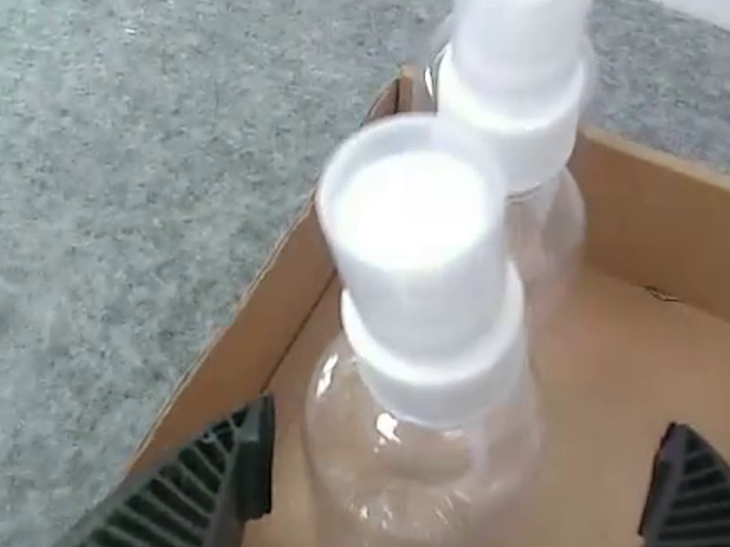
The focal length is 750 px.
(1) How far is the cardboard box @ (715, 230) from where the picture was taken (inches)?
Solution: about 8.6 inches
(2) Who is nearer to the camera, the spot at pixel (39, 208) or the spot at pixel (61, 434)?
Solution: the spot at pixel (61, 434)
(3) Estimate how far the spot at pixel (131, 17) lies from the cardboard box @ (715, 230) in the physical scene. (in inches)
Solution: about 9.4 inches
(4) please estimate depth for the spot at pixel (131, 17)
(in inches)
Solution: about 12.4 inches
